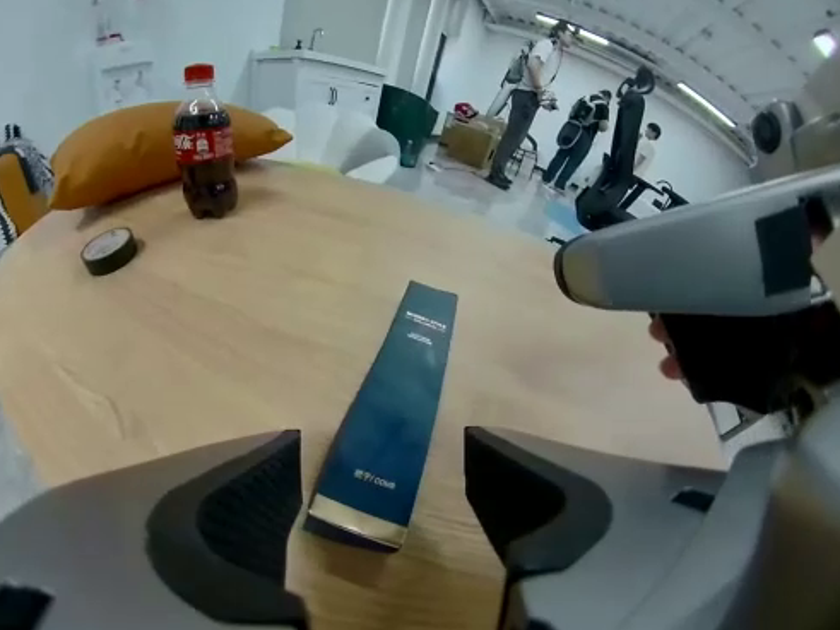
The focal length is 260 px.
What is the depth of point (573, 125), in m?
2.426
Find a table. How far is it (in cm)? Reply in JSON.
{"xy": [180, 331], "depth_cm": 14.8}
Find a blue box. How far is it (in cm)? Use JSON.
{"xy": [390, 403], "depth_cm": 13.0}
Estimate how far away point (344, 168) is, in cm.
117.9
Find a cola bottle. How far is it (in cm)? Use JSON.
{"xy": [202, 142], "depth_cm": 18.6}
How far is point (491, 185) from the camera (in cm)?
241.2
